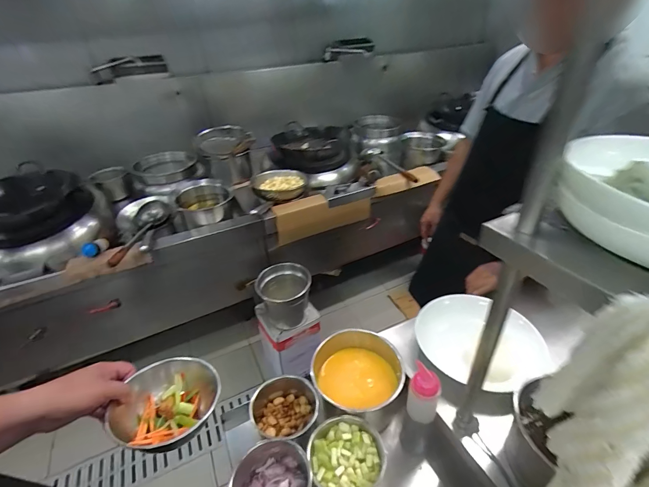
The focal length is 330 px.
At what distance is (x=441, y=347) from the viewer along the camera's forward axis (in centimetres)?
79.6

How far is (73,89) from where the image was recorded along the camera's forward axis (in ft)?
6.035

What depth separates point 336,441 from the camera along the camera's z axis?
24.69 inches

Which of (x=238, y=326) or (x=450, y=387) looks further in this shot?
(x=238, y=326)

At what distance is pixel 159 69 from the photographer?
1.705 metres

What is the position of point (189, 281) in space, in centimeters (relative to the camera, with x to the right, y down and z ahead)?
(-60.4, 16.8, 148.9)

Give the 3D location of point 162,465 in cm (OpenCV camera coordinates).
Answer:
(-70.1, 95.7, 143.4)

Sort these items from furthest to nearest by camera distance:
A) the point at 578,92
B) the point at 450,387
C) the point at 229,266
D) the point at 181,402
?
1. the point at 229,266
2. the point at 450,387
3. the point at 181,402
4. the point at 578,92

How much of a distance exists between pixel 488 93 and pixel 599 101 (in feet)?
1.103

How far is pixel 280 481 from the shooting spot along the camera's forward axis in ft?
1.955

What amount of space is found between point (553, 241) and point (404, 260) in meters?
2.206

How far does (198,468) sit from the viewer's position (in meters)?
1.429

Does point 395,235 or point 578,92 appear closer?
point 578,92

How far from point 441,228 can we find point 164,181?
4.640ft

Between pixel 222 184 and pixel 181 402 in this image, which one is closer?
pixel 181 402

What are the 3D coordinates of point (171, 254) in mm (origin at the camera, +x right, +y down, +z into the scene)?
(-635, 46, 1381)

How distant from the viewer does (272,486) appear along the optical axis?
596 millimetres

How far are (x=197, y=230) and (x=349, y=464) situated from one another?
1.116 meters

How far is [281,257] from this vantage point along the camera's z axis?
1674 millimetres

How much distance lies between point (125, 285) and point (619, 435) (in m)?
1.516

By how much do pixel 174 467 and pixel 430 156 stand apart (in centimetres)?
206.3

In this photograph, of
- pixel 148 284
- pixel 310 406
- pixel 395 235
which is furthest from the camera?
pixel 395 235

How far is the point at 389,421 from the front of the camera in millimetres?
727
